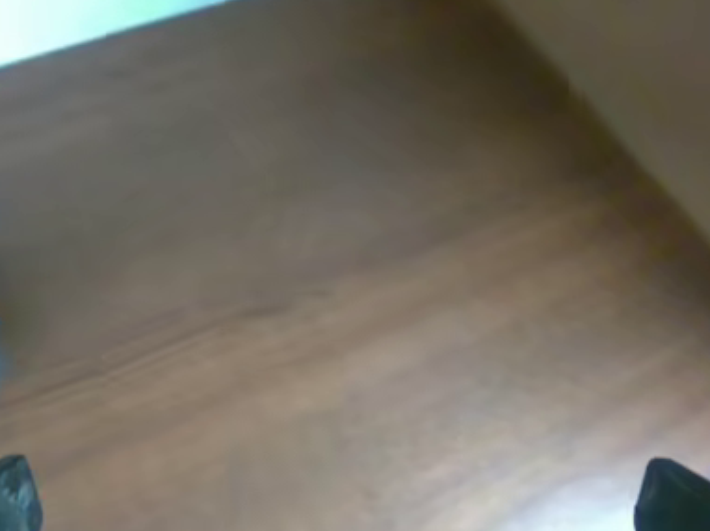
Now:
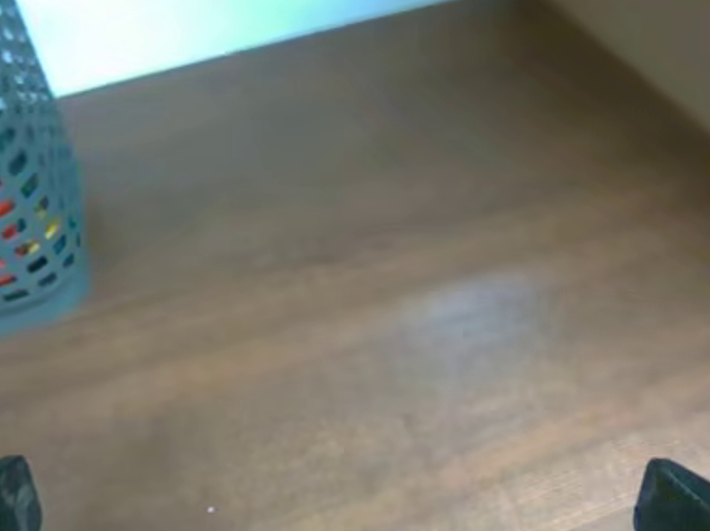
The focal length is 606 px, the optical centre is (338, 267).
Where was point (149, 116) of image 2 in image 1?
[31, 125]
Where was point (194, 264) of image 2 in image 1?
[119, 328]
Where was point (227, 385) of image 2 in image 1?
[180, 474]
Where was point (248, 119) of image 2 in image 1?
[151, 130]
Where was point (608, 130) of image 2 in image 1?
[531, 142]
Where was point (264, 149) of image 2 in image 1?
[177, 171]
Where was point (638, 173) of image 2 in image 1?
[561, 194]
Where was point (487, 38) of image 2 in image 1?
[404, 19]
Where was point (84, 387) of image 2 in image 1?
hidden
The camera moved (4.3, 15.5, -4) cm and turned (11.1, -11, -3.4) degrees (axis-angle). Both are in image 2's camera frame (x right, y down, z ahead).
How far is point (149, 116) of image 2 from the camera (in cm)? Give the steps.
In image 1: (31, 125)
Lens distortion: small
Corrected for the turn = (31, 125) rotated by (-11.1, 11, 3.4) degrees = (177, 238)
Shift in y = 238 - 116 = 122 px
Pixels from centre = 238 - 267 = -29 px
Depth = (focal length * move down - pixels from centre * move ahead) / shift = (606 * 15.5 - (-29) * (-4)) / 122 = (9393 - 116) / 122 = 9277 / 122 = 76.0 cm
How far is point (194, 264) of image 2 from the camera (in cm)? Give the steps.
In image 1: (119, 328)
Lens distortion: small
Corrected for the turn = (119, 328) rotated by (-11.1, 11, 3.4) degrees = (232, 435)
Shift in y = 435 - 264 = 171 px
Pixels from centre = 435 - 267 = 168 px
Depth = (focal length * move down - pixels from centre * move ahead) / shift = (606 * 15.5 - 168 * (-4)) / 171 = (9393 - (-672)) / 171 = 10065 / 171 = 58.9 cm
